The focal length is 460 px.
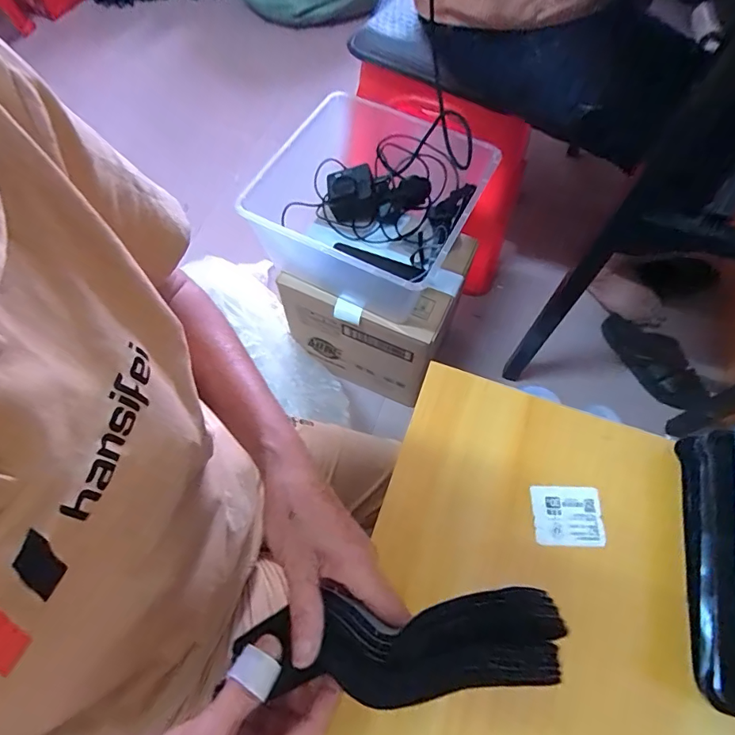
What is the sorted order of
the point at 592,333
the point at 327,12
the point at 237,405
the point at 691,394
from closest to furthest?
the point at 237,405
the point at 691,394
the point at 592,333
the point at 327,12

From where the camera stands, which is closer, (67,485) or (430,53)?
(67,485)

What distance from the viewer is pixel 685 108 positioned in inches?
23.52

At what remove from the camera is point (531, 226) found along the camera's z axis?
1340 millimetres

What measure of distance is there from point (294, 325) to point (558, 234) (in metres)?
0.841

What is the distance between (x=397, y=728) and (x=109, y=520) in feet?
0.875

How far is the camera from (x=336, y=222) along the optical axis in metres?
0.801

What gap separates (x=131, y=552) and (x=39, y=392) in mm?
118

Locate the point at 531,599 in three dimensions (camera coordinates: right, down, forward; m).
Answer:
(0.077, 0.109, 0.214)

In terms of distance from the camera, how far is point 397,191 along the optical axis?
80.2cm

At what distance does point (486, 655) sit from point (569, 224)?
4.085ft

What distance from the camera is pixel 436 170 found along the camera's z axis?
75.1cm

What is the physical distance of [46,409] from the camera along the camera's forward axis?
0.197 metres

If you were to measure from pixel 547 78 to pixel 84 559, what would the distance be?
75.5cm

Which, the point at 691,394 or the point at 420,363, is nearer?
the point at 420,363

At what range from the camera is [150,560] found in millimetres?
285

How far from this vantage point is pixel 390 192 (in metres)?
0.804

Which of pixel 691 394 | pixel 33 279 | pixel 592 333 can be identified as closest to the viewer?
pixel 33 279

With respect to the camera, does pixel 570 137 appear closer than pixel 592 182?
Yes

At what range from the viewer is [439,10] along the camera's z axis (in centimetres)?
60.5

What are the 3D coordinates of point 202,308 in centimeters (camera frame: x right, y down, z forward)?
(-13.2, -4.7, 36.6)

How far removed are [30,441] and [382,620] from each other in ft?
0.656

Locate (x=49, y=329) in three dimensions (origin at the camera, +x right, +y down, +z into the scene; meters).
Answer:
(-0.145, -0.017, 0.208)
